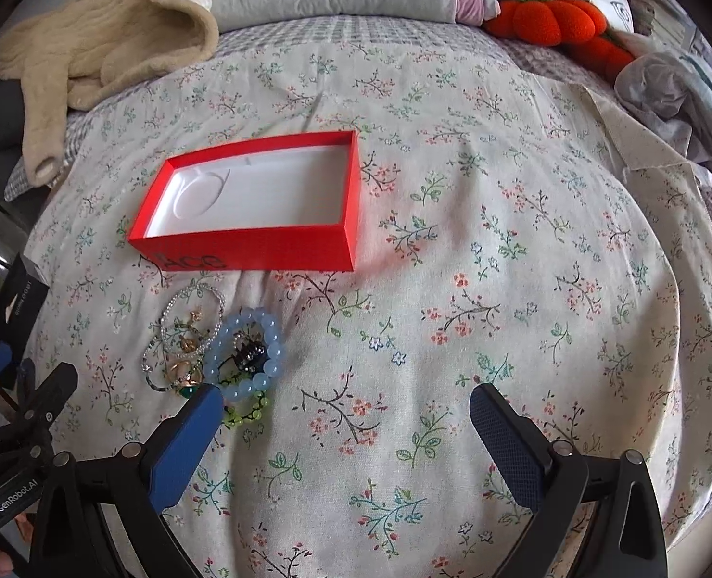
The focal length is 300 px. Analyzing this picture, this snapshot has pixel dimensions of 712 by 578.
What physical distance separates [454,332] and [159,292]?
0.246 meters

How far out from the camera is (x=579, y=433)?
0.493 feet

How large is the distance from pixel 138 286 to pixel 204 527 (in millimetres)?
213

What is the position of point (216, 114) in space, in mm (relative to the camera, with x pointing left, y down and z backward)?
(210, -270, -358)

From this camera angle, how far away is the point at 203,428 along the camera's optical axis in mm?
84

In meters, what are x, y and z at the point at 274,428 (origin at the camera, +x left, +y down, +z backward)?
(0.051, 0.087, -0.166)

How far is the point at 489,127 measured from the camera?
0.303 m

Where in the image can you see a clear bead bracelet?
(189,323)

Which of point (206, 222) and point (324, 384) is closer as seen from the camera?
point (324, 384)

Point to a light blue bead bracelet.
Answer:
[244,356]

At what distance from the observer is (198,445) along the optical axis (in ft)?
0.259

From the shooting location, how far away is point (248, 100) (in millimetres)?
356

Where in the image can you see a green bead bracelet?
(254,415)

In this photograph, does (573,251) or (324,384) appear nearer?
(324,384)

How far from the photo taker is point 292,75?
1.125 ft

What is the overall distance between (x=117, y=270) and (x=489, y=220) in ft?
1.157

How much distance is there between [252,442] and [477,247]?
0.696 ft

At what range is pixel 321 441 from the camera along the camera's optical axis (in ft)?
0.527

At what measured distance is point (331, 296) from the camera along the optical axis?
0.204m
